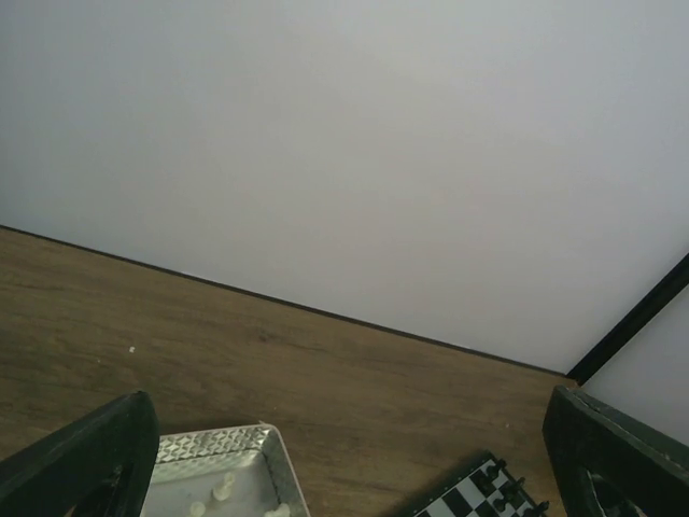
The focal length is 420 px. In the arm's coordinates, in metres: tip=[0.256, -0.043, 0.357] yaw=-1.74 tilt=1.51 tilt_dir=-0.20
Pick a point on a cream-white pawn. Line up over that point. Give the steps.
Cream-white pawn: pixel (223, 489)
Where the gripper would land: below the picture
Error right in the picture ≈ 0.021 m
Error up in the picture ≈ 0.181 m
Picture right, in the arm's axes = (cos(yaw), sin(yaw)) = (cos(-1.74), sin(-1.74)) = (-0.168, -0.986)
Picture up, in the arm's axes = (-sin(yaw), cos(yaw)) = (0.986, -0.168)
Move = error right × picture right + error up × picture up = 0.021 × (-0.168, -0.986) + 0.181 × (0.986, -0.168) = (0.175, -0.051) m
Goal = tip + move = (0.256, -0.043) + (0.175, -0.051) = (0.431, -0.094) m
Length of the move = √(0.175² + (-0.051)²) = 0.182 m
Lined up to begin with (within 0.02 m)? 0.182 ≥ 0.02, so no
